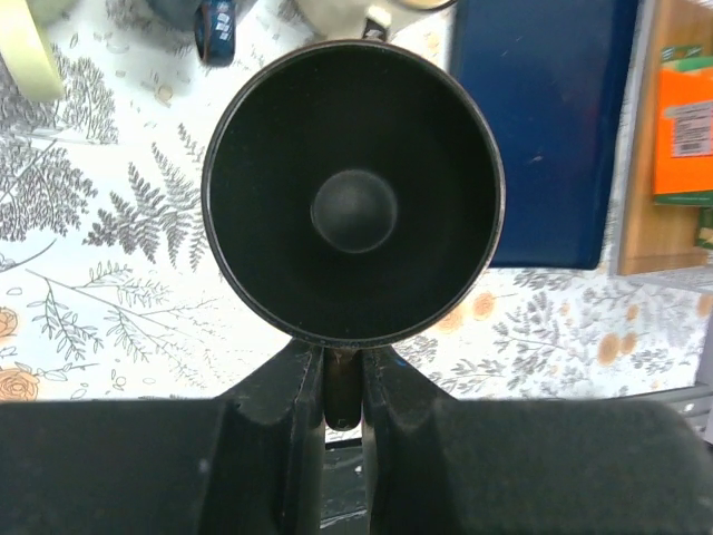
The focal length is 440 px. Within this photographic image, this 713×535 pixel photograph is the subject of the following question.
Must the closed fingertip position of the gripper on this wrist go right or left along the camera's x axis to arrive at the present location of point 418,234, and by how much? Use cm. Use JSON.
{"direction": "right", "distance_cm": 2.2}

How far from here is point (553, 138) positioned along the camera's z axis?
0.408 metres

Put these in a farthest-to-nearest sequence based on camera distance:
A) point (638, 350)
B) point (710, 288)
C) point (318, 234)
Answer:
point (710, 288) → point (638, 350) → point (318, 234)

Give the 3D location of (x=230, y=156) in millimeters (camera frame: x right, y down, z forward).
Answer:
(-27, -26, 100)

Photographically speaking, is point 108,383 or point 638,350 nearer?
point 108,383

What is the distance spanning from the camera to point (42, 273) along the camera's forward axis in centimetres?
24.4

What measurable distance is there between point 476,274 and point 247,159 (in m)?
0.061

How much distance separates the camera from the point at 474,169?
10.2 cm

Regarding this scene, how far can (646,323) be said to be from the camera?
21.44 inches

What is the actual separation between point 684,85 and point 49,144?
1.778 feet

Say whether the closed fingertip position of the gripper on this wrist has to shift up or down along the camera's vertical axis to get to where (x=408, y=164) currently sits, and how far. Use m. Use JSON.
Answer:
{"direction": "up", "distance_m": 0.048}

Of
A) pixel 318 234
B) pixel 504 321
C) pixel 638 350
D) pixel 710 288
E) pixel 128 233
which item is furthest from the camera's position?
pixel 710 288

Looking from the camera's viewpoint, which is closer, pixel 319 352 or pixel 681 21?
pixel 319 352

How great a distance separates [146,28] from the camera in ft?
0.808

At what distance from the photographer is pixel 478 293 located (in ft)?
1.317

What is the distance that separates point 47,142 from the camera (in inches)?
9.23

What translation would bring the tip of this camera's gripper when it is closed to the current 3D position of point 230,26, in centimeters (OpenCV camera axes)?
(-5.3, -13.2, 5.2)

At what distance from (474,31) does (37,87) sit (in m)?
0.308

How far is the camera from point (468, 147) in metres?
0.101

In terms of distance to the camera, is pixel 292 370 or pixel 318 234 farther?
pixel 318 234

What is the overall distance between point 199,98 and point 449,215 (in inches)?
8.34

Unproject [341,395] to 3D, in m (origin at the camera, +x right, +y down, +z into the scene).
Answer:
(-0.002, 0.033, 0.119)

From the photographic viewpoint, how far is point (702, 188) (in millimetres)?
433

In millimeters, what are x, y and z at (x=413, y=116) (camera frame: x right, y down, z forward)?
(16, -38, 108)

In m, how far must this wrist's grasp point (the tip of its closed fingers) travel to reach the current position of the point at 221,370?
0.182

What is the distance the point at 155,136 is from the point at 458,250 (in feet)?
0.720

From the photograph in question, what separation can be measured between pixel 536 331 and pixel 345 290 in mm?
384
